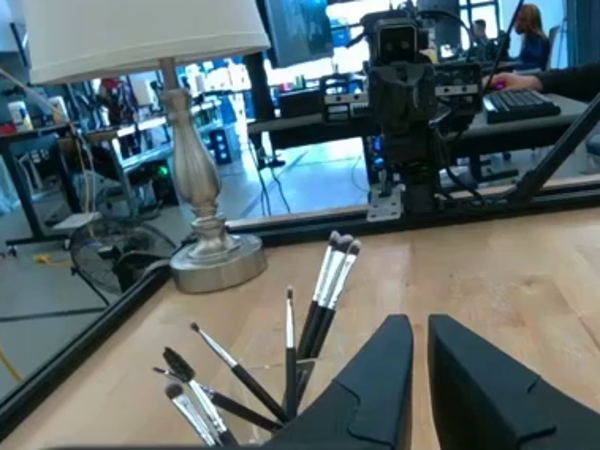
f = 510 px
(1) Estimate how far from the lens the spot at column 382, row 293 is.
[a] 23.1 inches [b] 42.4 inches
Solution: a
(2) dist the spot at column 73, row 59 to the spot at column 136, row 198?
[a] 76.3 inches [b] 396.9 inches [c] 132.3 inches [d] 229.1 inches
Solution: c
(3) What is the distance between the spot at column 103, row 366 and the spot at column 369, row 244, measured point to point?
[a] 32.7 inches [b] 15.2 inches
Solution: b
